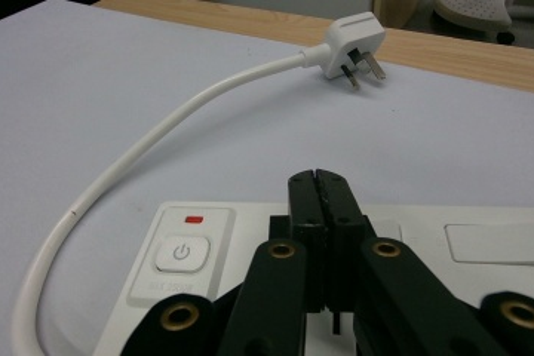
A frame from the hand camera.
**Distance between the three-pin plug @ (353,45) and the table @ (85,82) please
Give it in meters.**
About 0.210 m.

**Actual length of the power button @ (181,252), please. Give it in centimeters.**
About 1.8 cm.

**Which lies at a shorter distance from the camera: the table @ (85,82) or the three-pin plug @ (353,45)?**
The three-pin plug.

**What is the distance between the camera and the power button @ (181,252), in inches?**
About 4.3 in.

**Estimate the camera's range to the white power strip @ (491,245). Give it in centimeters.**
About 10.0 cm.

